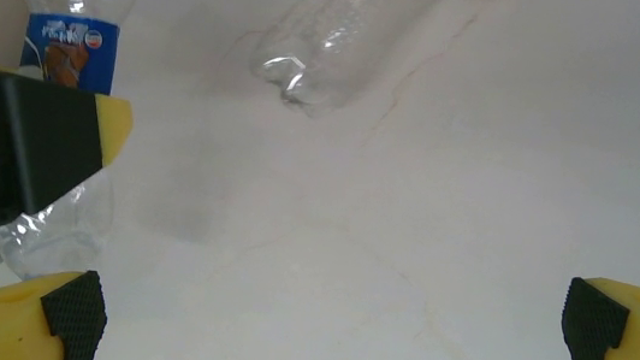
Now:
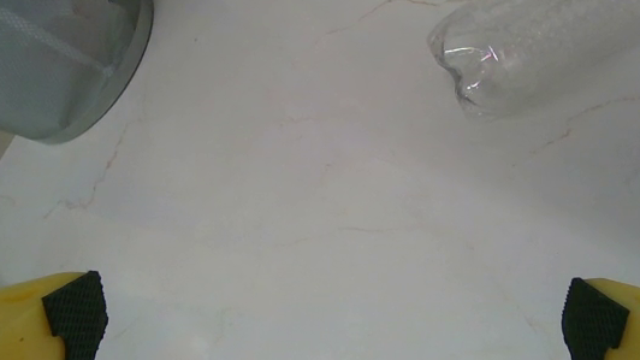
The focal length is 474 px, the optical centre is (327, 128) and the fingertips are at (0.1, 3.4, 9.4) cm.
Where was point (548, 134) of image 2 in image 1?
[381, 108]
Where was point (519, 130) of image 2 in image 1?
[361, 113]
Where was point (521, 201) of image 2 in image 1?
[375, 174]
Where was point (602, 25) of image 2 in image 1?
[378, 5]
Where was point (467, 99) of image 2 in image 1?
[295, 101]
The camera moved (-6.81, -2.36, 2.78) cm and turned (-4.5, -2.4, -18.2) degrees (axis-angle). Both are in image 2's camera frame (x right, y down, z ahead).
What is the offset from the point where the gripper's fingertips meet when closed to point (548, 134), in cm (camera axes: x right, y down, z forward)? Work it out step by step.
Match in image 1: (381, 108)
Lens distortion: small
Without the rotation = (381, 108) rotated by (4.5, 2.4, 18.2) degrees = (411, 92)
Shift in x = 411 - 548 = -137 px
Pixels from centre = 411 - 327 = 84 px
Depth = (focal length * move right - pixels from centre * move ahead) / shift = (474 * (-6.81) - 84 * 2.78) / (-137) = (-3227.94 - 233.52) / (-137) = -3461.46 / (-137) = 25.3 cm
Right of the camera = (x - centre x) * depth / focal length = (548 - 327) * 25.3 / 474 = 11.8 cm
Down from the camera = (y - centre y) * depth / focal length = (134 - 128) * 25.3 / 474 = 0.3 cm
From the fingertips = (right, down, depth) - fingertips = (11.8, 0.3, 25.3) - (0.1, 3.4, 9.4) = (11.7, -3.1, 15.9) cm
Between the fingers? no
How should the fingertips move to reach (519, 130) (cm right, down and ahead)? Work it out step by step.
Match in image 1: (361, 113)
Lens distortion: small
Without the rotation = (361, 113) rotated by (4.5, 2.4, 18.2) degrees = (390, 91)
Shift in x = 390 - 519 = -129 px
Pixels from centre = 390 - 327 = 63 px
Depth = (focal length * move right - pixels from centre * move ahead) / shift = (474 * (-6.81) - 63 * 2.78) / (-129) = (-3227.94 - 175.14) / (-129) = -3403.08 / (-129) = 26.4 cm
Right of the camera = (x - centre x) * depth / focal length = (519 - 327) * 26.4 / 474 = 10.7 cm
Down from the camera = (y - centre y) * depth / focal length = (130 - 128) * 26.4 / 474 = 0.1 cm
From the fingertips = (right, down, depth) - fingertips = (10.7, 0.1, 26.4) - (0.1, 3.4, 9.4) = (10.6, -3.3, 17.0) cm
Between the fingers? no
